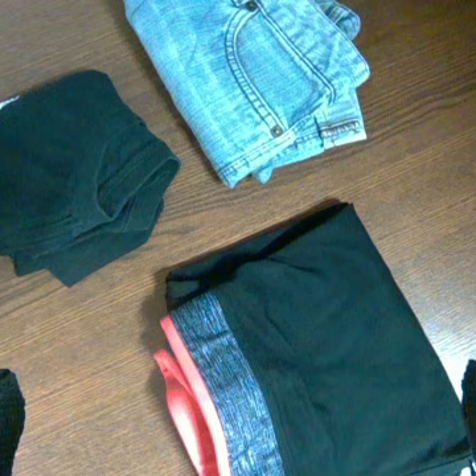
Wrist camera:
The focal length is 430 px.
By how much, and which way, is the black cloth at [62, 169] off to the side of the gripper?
left 12.9 centimeters
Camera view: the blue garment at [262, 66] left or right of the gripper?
right
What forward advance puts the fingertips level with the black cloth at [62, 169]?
25.5 centimeters
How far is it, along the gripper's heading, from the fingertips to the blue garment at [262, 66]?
30.7 centimeters
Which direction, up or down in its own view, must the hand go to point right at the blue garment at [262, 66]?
up
